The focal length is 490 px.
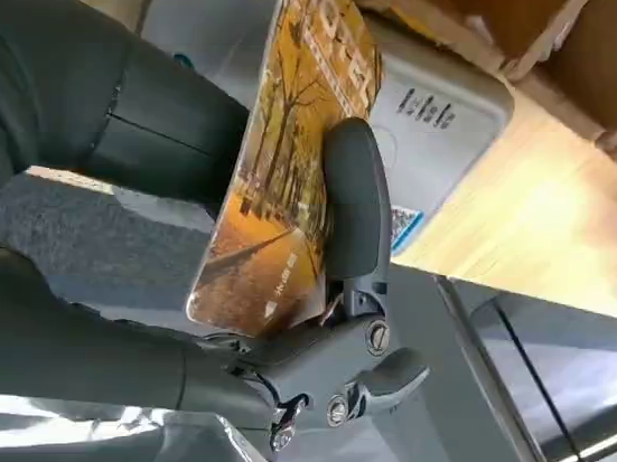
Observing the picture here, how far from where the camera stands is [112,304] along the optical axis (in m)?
1.422

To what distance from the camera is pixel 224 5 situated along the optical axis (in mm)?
146

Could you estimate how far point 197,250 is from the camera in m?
1.365

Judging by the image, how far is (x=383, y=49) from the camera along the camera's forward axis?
16.1 cm

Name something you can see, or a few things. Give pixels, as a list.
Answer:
- grey sensor (436, 116)
- card (283, 184)

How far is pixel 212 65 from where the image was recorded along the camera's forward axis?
0.153m

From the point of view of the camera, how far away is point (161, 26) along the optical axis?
0.478 ft

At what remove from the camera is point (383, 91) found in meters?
0.168
